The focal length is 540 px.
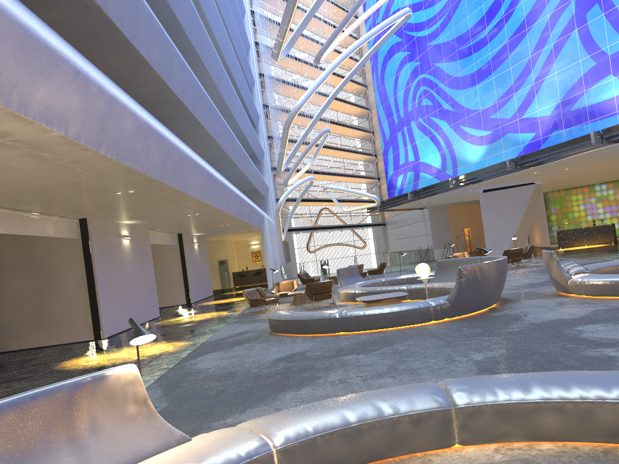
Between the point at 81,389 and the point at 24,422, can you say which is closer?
the point at 24,422

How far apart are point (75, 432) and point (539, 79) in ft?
84.7

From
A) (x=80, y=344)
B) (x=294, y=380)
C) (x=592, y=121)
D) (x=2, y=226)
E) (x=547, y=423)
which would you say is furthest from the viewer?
(x=592, y=121)

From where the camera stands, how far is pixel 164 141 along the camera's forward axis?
33.8 feet

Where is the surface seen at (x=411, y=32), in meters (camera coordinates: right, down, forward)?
(6.60, -14.05, 34.51)

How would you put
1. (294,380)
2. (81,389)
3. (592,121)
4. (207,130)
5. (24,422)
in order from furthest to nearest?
(592,121)
(207,130)
(294,380)
(81,389)
(24,422)

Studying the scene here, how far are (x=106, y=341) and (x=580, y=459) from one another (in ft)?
43.3

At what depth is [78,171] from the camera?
8900 millimetres

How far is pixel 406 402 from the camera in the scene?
13.0 ft

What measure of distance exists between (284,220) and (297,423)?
4070cm

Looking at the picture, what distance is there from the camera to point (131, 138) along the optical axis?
874cm

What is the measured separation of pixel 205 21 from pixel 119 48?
11.4m

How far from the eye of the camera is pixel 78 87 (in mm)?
6637

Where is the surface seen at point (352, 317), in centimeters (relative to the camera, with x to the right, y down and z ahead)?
(81, 125, 998)

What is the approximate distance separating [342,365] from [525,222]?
2723 cm

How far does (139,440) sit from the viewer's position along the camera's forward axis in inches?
140

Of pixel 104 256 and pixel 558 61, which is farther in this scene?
pixel 558 61

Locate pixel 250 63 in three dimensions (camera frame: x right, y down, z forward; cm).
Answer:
(-423, -1339, 3842)

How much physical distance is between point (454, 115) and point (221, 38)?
14613 mm

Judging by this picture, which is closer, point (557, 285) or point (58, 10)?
point (58, 10)

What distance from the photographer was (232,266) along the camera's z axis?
39.8 meters

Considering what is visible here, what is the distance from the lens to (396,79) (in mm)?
37280

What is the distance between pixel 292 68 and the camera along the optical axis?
50462 mm
